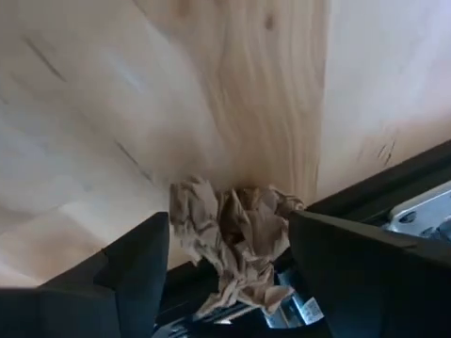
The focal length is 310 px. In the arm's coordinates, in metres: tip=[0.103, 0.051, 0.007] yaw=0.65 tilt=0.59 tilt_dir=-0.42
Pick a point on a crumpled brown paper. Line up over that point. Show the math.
Crumpled brown paper: at (226, 233)
Going straight down, the gripper lands at: (225, 213)
Error right in the image: about -0.001 m
Error up in the image: about -0.006 m
Image right, in the arm's axes = (cos(yaw), sin(yaw)) = (cos(0.65), sin(0.65)) = (0.796, 0.605)
Image up, in the arm's axes = (-sin(yaw), cos(yaw)) = (-0.605, 0.796)
Move = error right * image right + error up * image up = -0.001 * (0.796, 0.605) + (-0.006) * (-0.605, 0.796) = (0.003, -0.005) m
Target = tip + move = (0.103, 0.051) + (0.003, -0.005) = (0.106, 0.046) m
Distance to move = sqrt(0.003^2 + (-0.005)^2) = 0.006 m
Already lined up (within 0.02 m)? 0.006 < 0.02, so yes
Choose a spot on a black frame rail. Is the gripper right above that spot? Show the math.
Black frame rail: at (425, 178)
Going straight down, the gripper lands at: (225, 213)
Error right in the image: about 0.118 m
Error up in the image: about -0.031 m, ignoring height (the point only appears above the landing spot because of the viewpoint)
Image right, in the arm's axes = (cos(yaw), sin(yaw)) = (cos(0.65), sin(0.65)) = (0.796, 0.605)
Image up, in the arm's axes = (-sin(yaw), cos(yaw)) = (-0.605, 0.796)
Move = error right * image right + error up * image up = 0.118 * (0.796, 0.605) + (-0.031) * (-0.605, 0.796) = (0.113, 0.047) m
Target = tip + move = (0.103, 0.051) + (0.113, 0.047) = (0.216, 0.098) m
Distance to move = sqrt(0.113^2 + 0.047^2) = 0.122 m
Lined up (within 0.02 m)? 0.122 >= 0.02, so no
